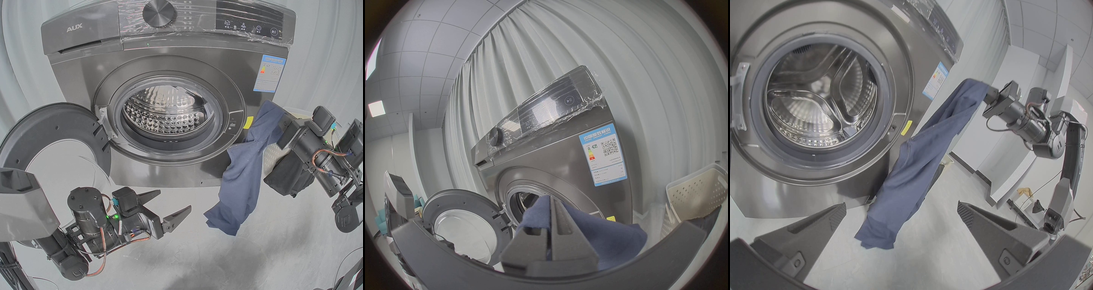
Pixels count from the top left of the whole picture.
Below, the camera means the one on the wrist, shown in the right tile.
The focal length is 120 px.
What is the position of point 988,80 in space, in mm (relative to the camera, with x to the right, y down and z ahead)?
(1338, -1098, 1726)

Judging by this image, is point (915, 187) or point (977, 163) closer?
point (915, 187)

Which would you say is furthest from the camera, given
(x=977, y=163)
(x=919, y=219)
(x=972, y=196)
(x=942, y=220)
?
(x=977, y=163)

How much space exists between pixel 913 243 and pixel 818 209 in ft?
1.59

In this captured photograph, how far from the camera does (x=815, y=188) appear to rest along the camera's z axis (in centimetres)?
28.6

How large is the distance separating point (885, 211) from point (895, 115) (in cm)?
31.7

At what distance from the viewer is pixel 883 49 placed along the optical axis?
0.20 metres

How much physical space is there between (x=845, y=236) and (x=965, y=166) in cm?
240.0

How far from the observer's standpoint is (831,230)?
65 mm

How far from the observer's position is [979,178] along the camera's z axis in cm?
230.4

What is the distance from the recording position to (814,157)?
0.26 meters

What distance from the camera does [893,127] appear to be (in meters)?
0.36

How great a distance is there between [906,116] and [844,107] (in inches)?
13.17

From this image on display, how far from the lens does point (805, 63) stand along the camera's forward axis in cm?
27.6

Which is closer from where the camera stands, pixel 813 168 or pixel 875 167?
pixel 813 168

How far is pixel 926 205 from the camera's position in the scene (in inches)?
32.87

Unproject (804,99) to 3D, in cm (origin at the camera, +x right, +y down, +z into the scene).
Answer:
(-42.9, -18.5, 35.0)
